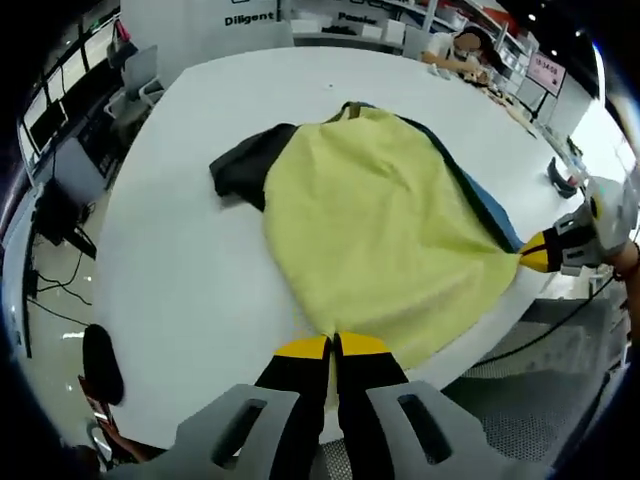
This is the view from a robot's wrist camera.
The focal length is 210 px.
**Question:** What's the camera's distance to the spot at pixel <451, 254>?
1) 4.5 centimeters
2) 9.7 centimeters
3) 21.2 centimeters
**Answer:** 3

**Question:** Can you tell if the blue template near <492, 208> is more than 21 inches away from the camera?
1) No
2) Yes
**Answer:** 1

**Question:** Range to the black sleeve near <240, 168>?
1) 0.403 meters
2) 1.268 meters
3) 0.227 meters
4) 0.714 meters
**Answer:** 3

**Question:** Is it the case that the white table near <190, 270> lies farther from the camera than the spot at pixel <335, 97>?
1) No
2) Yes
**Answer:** 1

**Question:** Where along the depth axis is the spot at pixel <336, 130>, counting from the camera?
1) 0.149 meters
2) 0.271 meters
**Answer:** 2

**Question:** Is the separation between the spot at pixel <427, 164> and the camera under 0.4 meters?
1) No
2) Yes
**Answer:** 2

